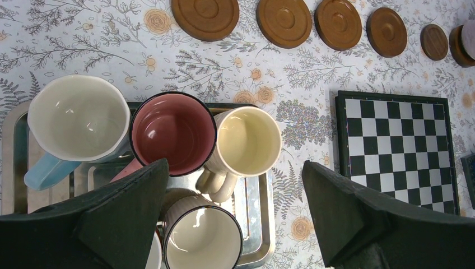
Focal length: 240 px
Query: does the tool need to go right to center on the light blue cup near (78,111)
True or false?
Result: false
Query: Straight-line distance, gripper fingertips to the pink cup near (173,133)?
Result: about 22.6 centimetres
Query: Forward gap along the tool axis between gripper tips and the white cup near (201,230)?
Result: about 4.1 centimetres
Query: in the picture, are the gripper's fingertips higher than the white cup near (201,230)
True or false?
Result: true
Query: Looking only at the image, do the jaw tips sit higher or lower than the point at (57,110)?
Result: lower
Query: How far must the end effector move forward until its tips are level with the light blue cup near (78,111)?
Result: about 11.8 centimetres
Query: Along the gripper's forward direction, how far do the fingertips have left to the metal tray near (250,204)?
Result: about 8.5 centimetres
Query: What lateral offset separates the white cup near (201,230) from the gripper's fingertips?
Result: left 5.2 centimetres
